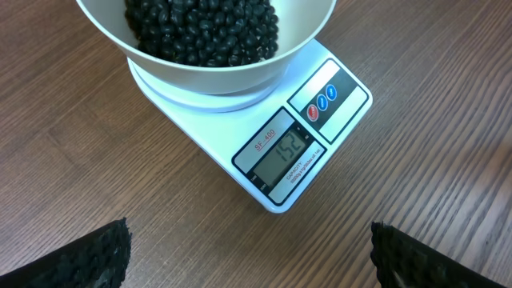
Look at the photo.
Is the bowl located at (302, 14) to the gripper's left or to its right? Reply in plain English.
The side of the gripper that the bowl located at (302, 14) is on is the right.

Is the crisp scale located at (270, 132) to the gripper's left or to its right? Reply in plain English.
The side of the gripper that the crisp scale located at (270, 132) is on is the right.

Is the display located at (282, 157) to the gripper's left or to its right? Reply in plain English.
The side of the gripper that the display located at (282, 157) is on is the right.

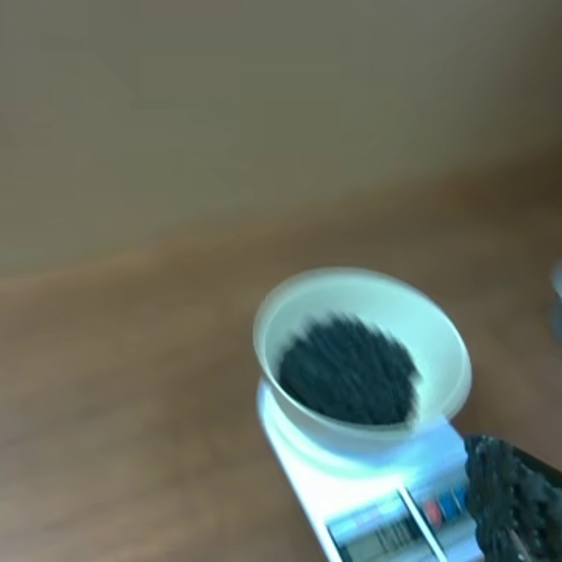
Is the bowl located at (336, 291) to the gripper's left or to its right? Reply in plain English.
The side of the gripper that the bowl located at (336, 291) is on is the right.

Is the crisp scale located at (381, 498) to the gripper's left or to its right? Reply in plain English.
The side of the gripper that the crisp scale located at (381, 498) is on is the right.

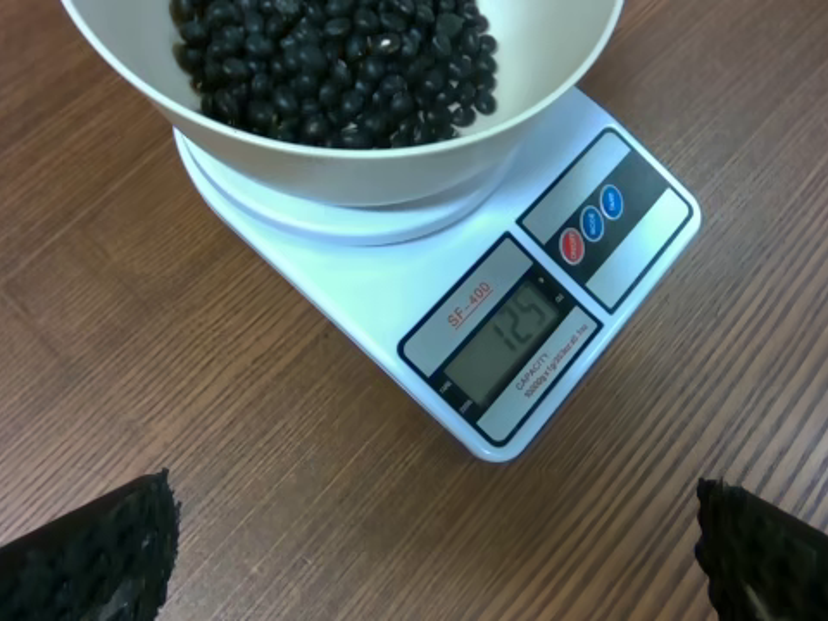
Is the crisp scale located at (485, 282) to the gripper's left or to its right? Reply in plain English.
The side of the gripper that the crisp scale located at (485, 282) is on is the right.

Is the bowl located at (554, 33) to the gripper's left or to its right? Reply in plain English.
The side of the gripper that the bowl located at (554, 33) is on is the right.

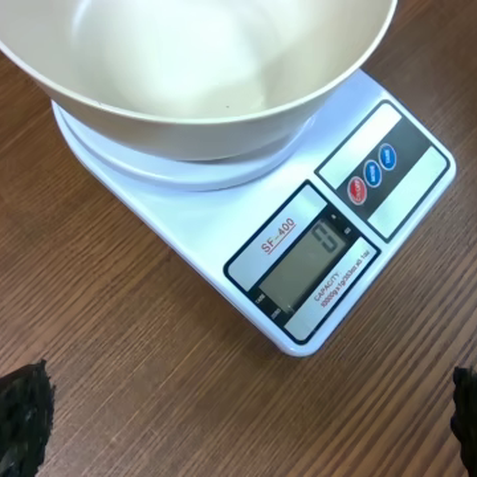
Is the white scale located at (289, 220) to the gripper's left or to its right? Reply in plain English.
The side of the gripper that the white scale located at (289, 220) is on is the right.

Is the white bowl located at (198, 78) to the gripper's left or to its right? Reply in plain English.
The side of the gripper that the white bowl located at (198, 78) is on is the left.

